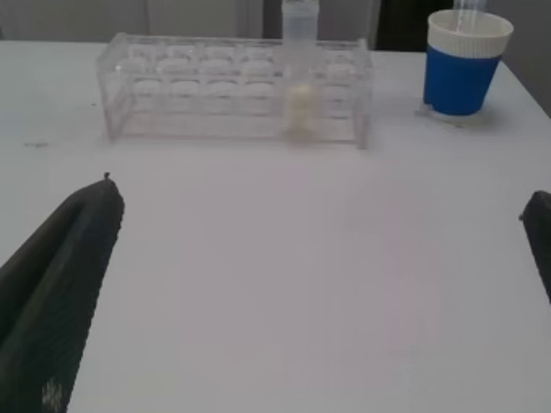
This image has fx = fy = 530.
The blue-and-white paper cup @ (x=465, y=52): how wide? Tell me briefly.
It measures about 6.4 centimeters.
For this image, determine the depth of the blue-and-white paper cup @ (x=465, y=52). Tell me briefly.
Roughly 48.0 centimeters from the viewpoint.
